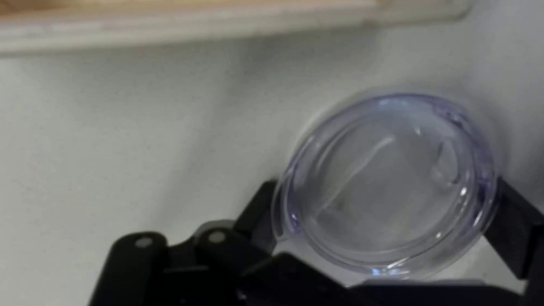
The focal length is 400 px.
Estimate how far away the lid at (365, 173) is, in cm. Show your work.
Real size ≈ 7.5 cm
Edges: (297, 150), (490, 215)
Size in pixels = √((490 - 297)² + (215 - 150)²) = 204 px
Distance = focal length · real size / size in pixels = 400 · 7.5 / 204 = 14.7 cm
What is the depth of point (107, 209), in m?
0.154
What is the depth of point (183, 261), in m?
0.101
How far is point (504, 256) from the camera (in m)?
0.136
